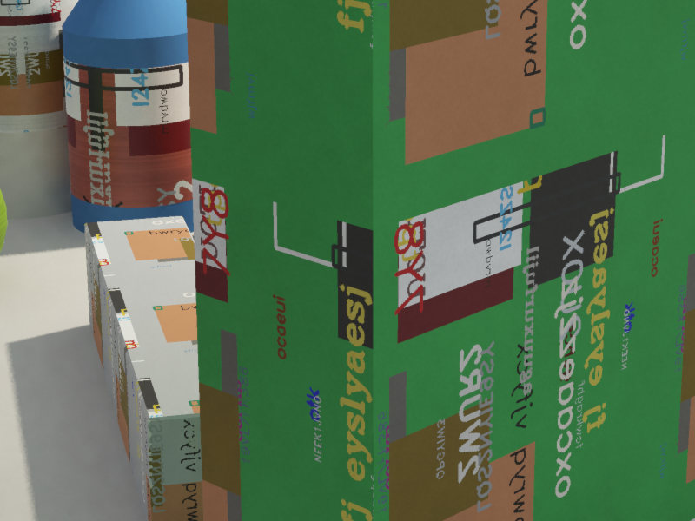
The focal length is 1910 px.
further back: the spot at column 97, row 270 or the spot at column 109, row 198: the spot at column 109, row 198
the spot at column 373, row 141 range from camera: 378 millimetres
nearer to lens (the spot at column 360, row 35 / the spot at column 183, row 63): the spot at column 360, row 35
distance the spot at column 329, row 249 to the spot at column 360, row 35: 47 millimetres
